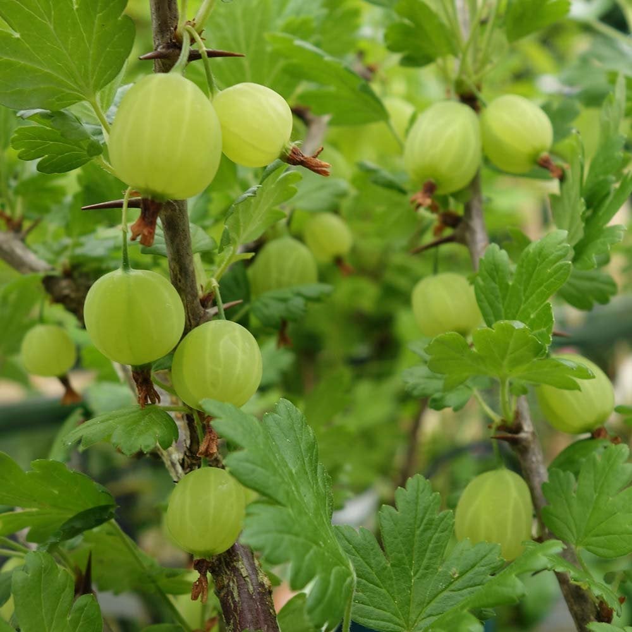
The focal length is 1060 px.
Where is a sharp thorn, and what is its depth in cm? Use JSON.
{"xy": [113, 205], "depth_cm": 17.7}
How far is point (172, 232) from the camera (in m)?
0.171
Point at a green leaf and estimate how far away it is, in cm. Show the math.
Position in the image: (500, 358)
Edges: (426, 349), (591, 373)
Span in pixels = √((591 − 426)² + (373 − 349)²) = 167 px
Actual span ≈ 2.9 cm
Distance = focal length × actual span / span in pixels = 1060 × 2.9 / 167 = 18.4 cm
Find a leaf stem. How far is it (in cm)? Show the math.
Position in the image: (124, 230)
Edges: (125, 270), (127, 187)
Span in pixels = √((127 − 125)² + (270 − 187)²) = 83 px
Actual span ≈ 1.3 cm
Distance = focal length × actual span / span in pixels = 1060 × 1.3 / 83 = 16.6 cm
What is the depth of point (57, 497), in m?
0.195
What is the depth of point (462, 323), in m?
0.226
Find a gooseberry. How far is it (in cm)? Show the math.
Position in the image: (165, 138)
Edges: (159, 74), (172, 198)
Span in pixels = √((172 − 159)² + (198 − 74)²) = 125 px
Actual span ≈ 1.8 cm
Distance = focal length × actual span / span in pixels = 1060 × 1.8 / 125 = 15.3 cm
